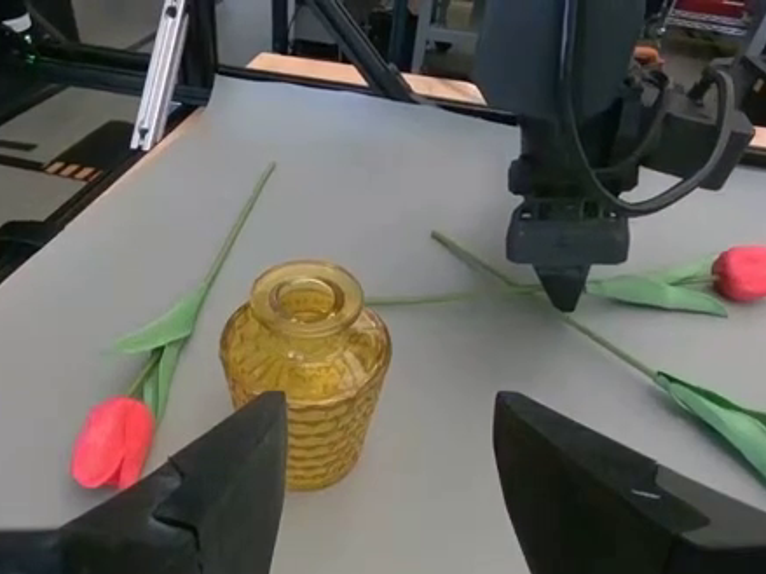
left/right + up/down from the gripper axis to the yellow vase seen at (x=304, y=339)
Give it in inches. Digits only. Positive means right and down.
(-0.9, 1.1)
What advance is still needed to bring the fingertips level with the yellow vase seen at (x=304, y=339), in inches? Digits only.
4.1
